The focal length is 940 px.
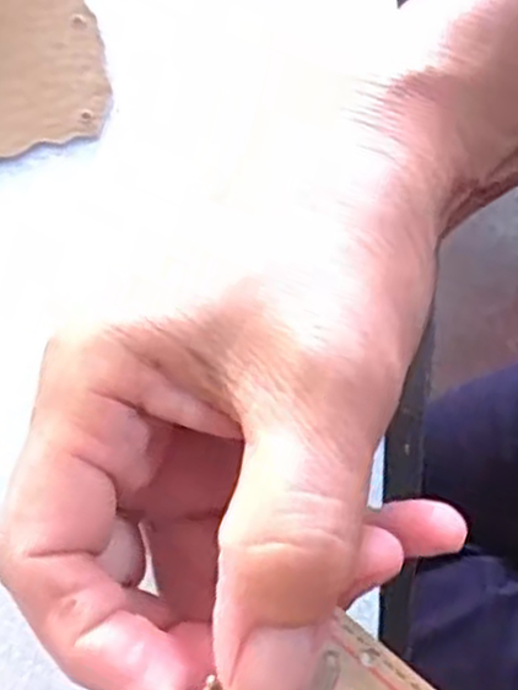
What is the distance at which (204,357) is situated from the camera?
0.176 meters

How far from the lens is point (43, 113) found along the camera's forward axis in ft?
0.905

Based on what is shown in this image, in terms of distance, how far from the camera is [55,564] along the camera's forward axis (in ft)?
0.561

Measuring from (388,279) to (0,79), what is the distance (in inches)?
6.06

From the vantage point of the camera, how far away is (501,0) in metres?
0.211

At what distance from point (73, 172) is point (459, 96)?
114 mm

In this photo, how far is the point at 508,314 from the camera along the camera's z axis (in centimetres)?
103.4

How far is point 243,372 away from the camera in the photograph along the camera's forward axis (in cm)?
17.3

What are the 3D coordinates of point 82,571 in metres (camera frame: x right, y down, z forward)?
(-0.033, 0.042, 0.173)

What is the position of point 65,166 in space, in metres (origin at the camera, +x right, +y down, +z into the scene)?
(-0.055, -0.051, 0.272)

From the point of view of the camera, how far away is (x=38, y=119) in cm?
27.5

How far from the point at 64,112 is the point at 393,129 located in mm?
118

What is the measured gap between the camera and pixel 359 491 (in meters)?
0.162

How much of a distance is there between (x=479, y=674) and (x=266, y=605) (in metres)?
0.251

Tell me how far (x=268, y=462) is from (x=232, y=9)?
162mm

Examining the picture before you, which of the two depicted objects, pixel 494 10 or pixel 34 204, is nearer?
pixel 494 10

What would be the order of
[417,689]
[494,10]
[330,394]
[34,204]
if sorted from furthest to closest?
[34,204] → [494,10] → [417,689] → [330,394]

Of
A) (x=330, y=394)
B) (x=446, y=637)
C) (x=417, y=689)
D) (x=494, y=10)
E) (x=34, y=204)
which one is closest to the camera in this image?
(x=330, y=394)

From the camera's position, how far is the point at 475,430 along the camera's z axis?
0.441 meters

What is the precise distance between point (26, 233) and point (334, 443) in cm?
13.8

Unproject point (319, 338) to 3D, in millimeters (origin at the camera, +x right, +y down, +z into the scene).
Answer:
(11, -1, 169)

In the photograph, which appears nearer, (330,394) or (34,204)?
(330,394)

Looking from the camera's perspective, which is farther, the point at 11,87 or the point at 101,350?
the point at 11,87
